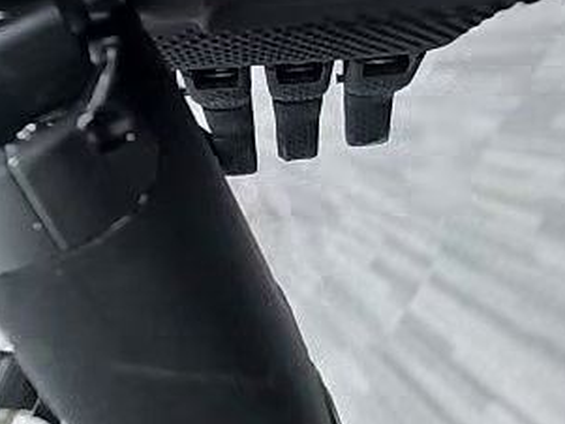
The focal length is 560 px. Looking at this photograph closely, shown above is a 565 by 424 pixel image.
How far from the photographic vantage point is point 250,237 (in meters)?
0.07

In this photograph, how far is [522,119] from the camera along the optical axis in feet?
3.90

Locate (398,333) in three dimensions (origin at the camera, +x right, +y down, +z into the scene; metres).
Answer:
(0.247, 0.262, 1.269)

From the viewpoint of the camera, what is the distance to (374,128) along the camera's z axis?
0.506 feet

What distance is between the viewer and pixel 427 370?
1148 mm

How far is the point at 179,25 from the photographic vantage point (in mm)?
65

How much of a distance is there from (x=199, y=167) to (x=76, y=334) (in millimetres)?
23

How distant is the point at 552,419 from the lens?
907 millimetres

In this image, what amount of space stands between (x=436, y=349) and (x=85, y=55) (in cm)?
117.5

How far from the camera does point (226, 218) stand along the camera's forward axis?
0.227 ft

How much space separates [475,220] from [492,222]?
4.8cm

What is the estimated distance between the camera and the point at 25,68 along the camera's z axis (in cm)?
5.3

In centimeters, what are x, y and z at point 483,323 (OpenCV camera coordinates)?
(35.7, 20.1, 107.4)

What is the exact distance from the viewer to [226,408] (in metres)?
0.07

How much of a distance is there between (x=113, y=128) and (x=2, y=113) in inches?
0.45

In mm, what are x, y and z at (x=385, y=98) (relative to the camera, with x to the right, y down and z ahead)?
(24, -27, 139)

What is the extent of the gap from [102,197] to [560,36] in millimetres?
1314

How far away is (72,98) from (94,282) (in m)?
0.02
